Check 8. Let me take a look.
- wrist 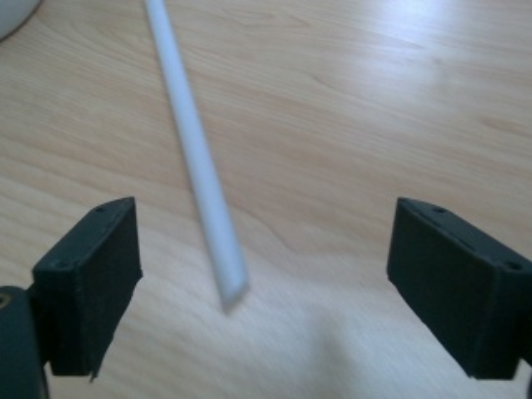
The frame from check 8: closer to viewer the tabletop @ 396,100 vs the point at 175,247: the point at 175,247
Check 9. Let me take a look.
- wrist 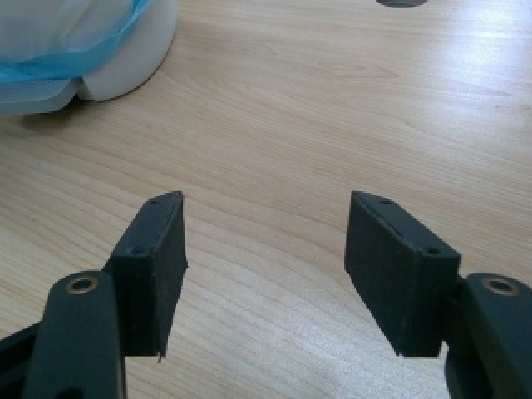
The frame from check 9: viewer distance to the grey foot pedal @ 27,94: 23.9cm
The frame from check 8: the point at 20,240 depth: 14.8cm
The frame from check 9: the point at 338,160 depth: 22.7cm
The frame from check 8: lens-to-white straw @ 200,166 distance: 16.9cm
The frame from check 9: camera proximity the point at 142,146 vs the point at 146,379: the point at 146,379
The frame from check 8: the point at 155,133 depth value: 18.5cm
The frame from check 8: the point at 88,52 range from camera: 21.9cm
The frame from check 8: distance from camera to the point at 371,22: 24.6cm
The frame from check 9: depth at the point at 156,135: 25.1cm
